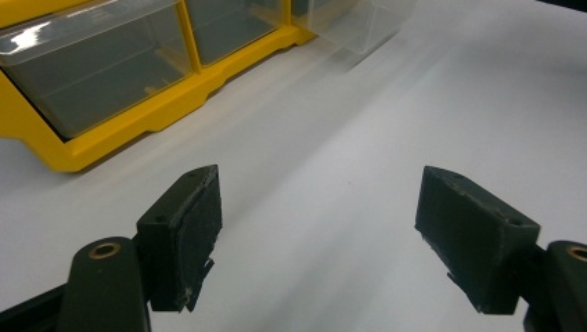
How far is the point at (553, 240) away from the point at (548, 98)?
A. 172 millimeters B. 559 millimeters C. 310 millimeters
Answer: A
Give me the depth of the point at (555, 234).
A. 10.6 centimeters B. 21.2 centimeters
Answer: B
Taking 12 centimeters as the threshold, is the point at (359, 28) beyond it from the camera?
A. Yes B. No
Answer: A
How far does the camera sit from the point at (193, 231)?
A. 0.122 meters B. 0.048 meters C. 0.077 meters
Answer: C
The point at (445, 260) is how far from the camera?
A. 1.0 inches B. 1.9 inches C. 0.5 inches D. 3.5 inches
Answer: D
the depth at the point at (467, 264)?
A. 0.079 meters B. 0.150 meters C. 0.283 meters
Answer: A
